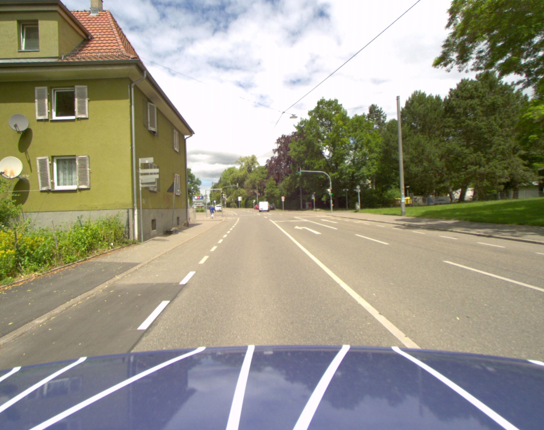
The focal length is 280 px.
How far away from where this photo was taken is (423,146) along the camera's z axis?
37.3 m

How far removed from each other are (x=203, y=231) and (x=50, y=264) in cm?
1034

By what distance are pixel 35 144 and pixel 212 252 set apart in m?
8.13

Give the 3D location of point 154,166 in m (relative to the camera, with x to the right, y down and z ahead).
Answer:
(-5.66, -2.31, 12.94)

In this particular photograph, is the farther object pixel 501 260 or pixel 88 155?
pixel 88 155

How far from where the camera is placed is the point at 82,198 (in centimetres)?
1031

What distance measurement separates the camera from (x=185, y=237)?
46.5 feet

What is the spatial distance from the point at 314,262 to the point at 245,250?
10.0 feet

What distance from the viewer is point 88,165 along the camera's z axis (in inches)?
404

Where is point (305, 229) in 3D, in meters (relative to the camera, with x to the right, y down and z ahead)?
(1.93, 0.83, 17.14)

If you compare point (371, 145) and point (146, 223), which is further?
point (371, 145)

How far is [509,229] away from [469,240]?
3551 mm

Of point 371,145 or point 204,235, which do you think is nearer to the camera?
point 204,235

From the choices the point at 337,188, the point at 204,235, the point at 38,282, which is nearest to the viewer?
the point at 38,282

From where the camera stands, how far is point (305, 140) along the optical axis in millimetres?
47034

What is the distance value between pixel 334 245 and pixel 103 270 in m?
7.57

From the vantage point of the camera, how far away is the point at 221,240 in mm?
12912

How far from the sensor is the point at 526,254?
28.6ft

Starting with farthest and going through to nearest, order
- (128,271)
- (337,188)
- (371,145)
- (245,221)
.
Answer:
(337,188), (371,145), (245,221), (128,271)

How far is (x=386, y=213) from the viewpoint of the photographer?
89.9 ft

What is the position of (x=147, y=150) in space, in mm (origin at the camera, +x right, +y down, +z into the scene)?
(-5637, -2891, 12127)

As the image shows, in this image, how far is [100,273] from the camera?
6780 mm

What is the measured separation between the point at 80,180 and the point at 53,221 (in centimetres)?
191
